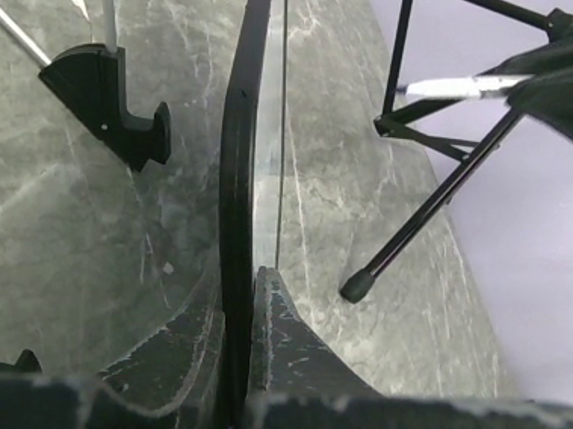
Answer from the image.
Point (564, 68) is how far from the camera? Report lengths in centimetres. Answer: 27.7
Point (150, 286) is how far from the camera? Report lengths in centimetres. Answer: 29.9
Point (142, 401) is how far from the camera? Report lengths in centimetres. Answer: 6.9
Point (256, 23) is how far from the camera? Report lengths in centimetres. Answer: 13.8
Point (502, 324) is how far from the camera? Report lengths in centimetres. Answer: 83.5
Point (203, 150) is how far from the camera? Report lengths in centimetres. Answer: 38.1
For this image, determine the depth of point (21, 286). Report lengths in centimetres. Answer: 23.8
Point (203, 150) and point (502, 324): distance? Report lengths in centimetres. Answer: 60.9
